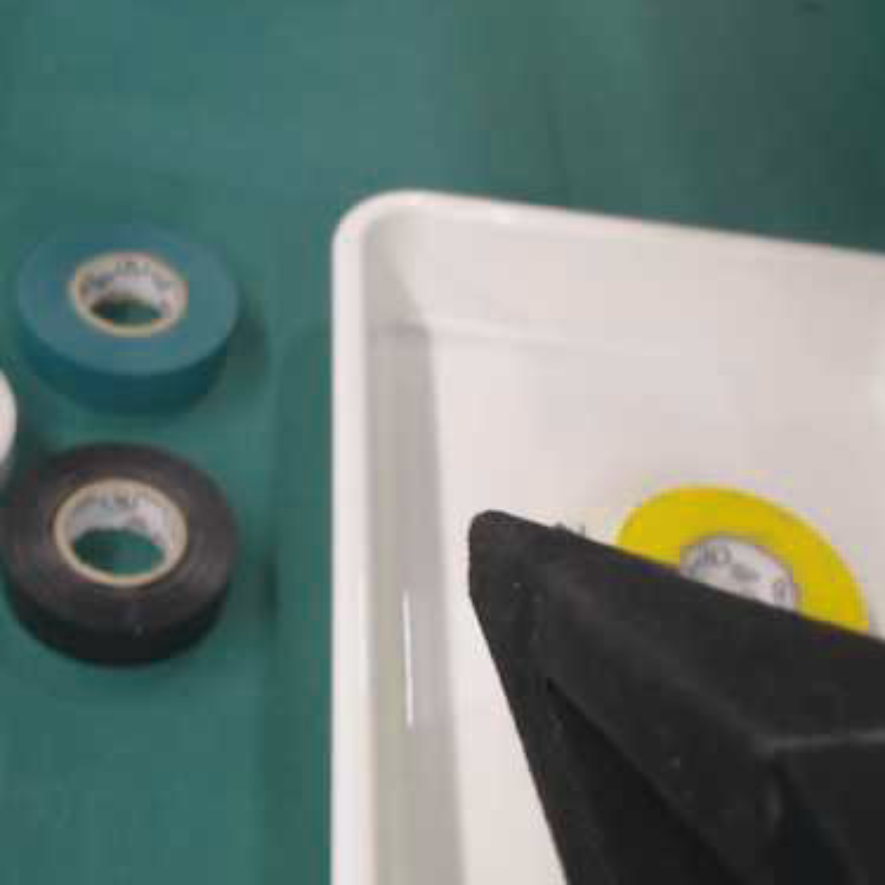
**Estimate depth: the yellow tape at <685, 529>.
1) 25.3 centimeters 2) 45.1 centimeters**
2) 45.1 centimeters

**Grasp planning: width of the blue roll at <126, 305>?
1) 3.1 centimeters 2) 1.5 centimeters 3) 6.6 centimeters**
3) 6.6 centimeters

